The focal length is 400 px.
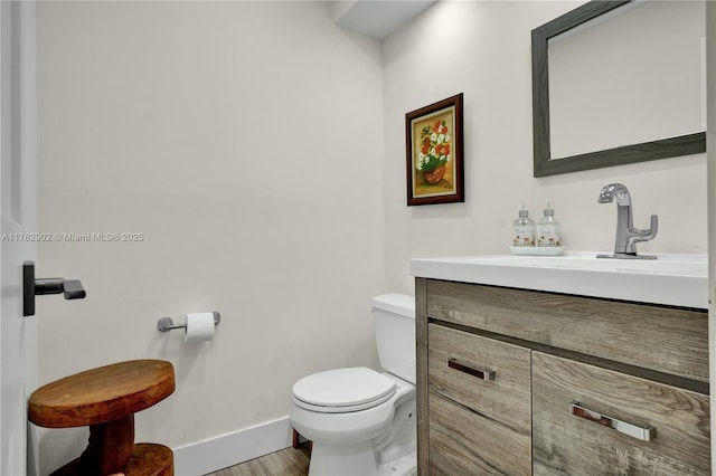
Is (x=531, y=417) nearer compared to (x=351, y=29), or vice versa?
(x=531, y=417)

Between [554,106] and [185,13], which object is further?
[185,13]

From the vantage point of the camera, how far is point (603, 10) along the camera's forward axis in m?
1.35

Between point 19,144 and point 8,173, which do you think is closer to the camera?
point 8,173

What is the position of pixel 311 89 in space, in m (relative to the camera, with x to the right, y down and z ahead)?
(-0.24, -0.77, 2.10)

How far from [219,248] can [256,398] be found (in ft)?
2.43

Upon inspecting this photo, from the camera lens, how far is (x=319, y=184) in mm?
2121

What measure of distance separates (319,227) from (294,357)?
0.67 meters

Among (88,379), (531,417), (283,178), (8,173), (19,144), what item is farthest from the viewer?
(283,178)

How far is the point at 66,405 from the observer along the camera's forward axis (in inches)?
44.0

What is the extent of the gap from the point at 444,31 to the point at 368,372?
5.40 feet

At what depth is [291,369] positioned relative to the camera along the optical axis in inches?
80.1

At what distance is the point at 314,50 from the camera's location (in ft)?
6.95

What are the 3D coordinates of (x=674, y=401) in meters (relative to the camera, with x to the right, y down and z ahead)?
(0.58, 0.30, 0.75)

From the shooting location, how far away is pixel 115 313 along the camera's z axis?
1.63 metres

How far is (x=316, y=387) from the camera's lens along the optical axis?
165 cm

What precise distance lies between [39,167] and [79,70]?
405 mm

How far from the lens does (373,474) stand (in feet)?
5.44

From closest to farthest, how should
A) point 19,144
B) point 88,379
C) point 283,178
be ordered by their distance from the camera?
point 19,144 < point 88,379 < point 283,178

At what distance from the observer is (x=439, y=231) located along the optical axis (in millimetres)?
1994

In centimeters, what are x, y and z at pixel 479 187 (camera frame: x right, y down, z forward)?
(54, -23, 180)

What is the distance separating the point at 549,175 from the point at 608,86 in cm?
34

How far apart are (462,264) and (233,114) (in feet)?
4.32
